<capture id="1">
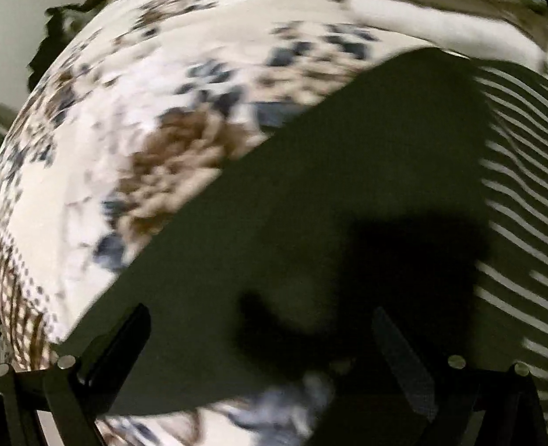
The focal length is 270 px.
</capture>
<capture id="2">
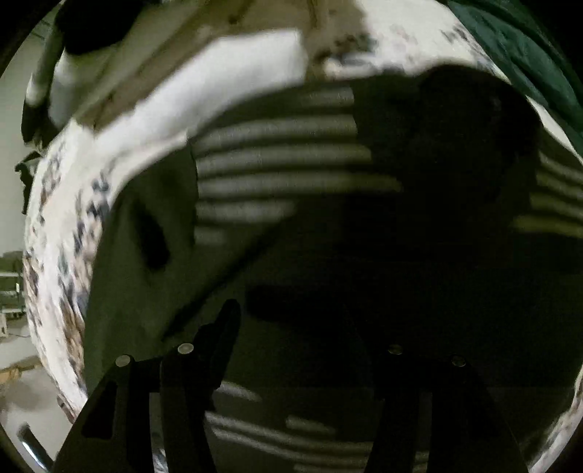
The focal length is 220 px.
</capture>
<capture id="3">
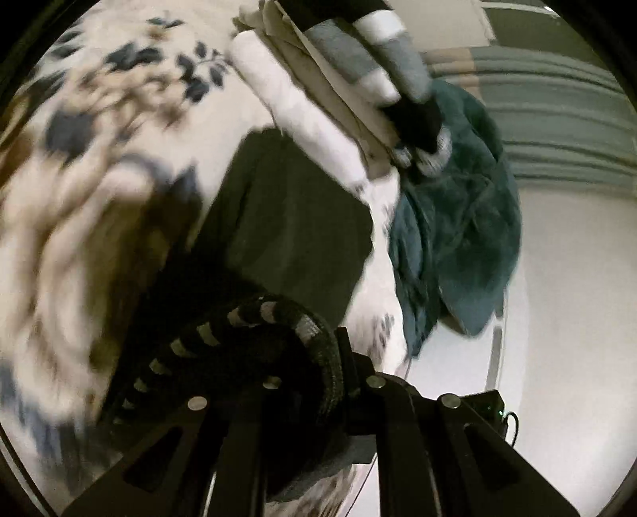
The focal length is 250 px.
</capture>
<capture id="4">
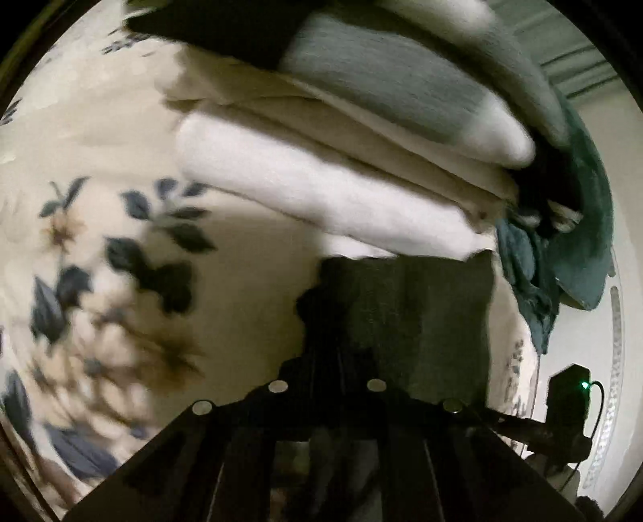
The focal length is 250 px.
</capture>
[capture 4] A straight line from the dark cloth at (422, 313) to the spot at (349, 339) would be 2.7 inches long.
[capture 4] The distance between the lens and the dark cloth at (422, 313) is 7.3 inches.
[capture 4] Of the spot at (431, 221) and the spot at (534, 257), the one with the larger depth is the spot at (534, 257).
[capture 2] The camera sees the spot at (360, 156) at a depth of 5.1 inches.
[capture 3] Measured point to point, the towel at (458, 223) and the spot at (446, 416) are 29.0 inches apart.
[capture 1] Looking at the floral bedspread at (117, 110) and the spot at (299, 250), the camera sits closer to the spot at (299, 250).
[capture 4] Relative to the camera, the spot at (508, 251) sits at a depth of 13.4 inches.
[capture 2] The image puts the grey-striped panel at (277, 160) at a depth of 5.6 inches.
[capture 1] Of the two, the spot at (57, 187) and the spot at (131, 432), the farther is the spot at (57, 187).
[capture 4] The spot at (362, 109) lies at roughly 4.0 inches from the camera.
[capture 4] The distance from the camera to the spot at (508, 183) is 4.8 inches.
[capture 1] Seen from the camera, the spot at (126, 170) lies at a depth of 9.5 inches.
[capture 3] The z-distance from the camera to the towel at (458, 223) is 25.9 inches.
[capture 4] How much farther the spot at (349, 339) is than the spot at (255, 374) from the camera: 1.0 inches.
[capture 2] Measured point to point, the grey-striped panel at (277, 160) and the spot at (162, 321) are 6.0 inches apart.
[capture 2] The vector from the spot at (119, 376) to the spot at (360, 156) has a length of 6.7 inches.
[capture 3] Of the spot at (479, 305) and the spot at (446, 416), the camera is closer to the spot at (446, 416).
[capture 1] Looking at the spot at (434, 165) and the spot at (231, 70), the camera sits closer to the spot at (434, 165).
